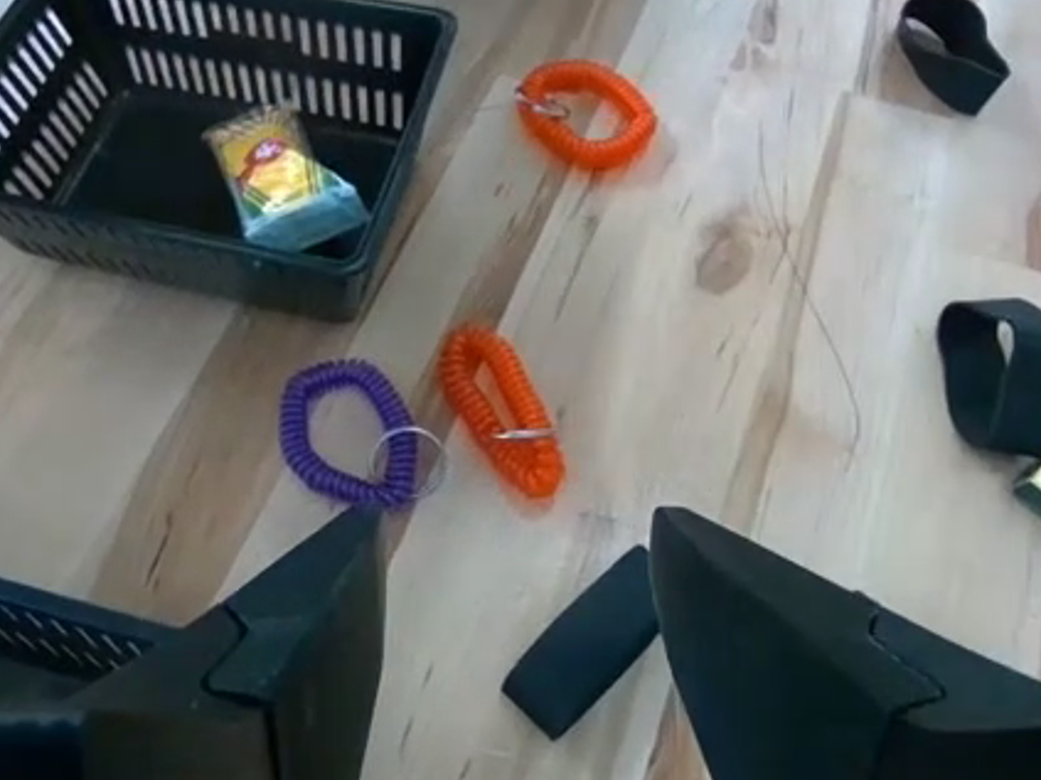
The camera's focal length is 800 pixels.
Could you tell me whether the orange coil would fit into a gap 0.06 meters wide?
yes
